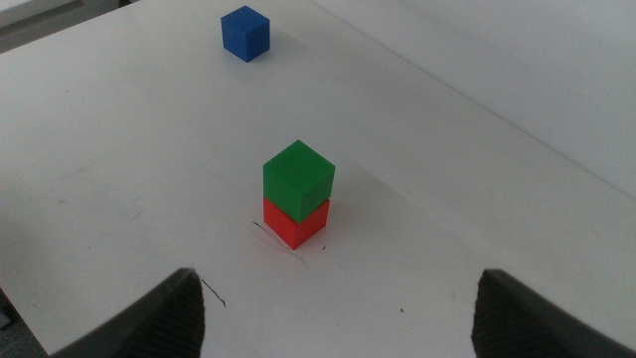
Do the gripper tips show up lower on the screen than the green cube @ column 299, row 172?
yes
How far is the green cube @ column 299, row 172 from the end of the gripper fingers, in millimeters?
308 millimetres
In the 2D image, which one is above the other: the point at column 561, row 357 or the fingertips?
the fingertips
